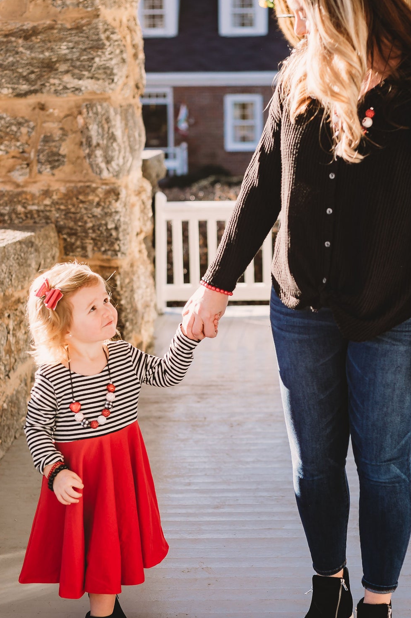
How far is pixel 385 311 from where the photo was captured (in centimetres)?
164

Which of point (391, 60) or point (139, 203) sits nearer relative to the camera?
point (391, 60)

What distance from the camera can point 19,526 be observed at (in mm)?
2661

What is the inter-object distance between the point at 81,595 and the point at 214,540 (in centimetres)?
71

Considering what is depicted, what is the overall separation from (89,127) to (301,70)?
212 cm

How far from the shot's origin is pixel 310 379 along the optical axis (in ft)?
5.78

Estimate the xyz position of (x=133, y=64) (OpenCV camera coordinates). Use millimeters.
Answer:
(-332, -1118, 4014)

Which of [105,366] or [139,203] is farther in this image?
[139,203]

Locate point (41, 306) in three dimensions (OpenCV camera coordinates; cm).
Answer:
(-35, -1, 190)

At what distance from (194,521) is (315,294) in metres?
1.22

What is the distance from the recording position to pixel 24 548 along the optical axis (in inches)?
98.8

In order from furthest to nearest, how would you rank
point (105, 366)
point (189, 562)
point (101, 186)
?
point (101, 186) > point (189, 562) > point (105, 366)

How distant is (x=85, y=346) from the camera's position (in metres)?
1.92

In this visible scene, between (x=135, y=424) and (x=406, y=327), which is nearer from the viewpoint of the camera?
(x=406, y=327)

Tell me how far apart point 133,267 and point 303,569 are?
1949 millimetres

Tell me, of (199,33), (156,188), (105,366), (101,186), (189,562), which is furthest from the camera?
(199,33)

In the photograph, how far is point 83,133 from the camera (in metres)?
3.70

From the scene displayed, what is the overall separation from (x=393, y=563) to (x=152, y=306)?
9.22 feet

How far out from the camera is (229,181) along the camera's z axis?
14.1 metres

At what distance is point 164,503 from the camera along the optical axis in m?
2.83

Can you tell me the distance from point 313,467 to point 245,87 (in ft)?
47.1

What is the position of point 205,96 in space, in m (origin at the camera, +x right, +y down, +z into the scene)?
(0.00, -3.79, 15.66)

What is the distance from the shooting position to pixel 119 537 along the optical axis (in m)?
1.94
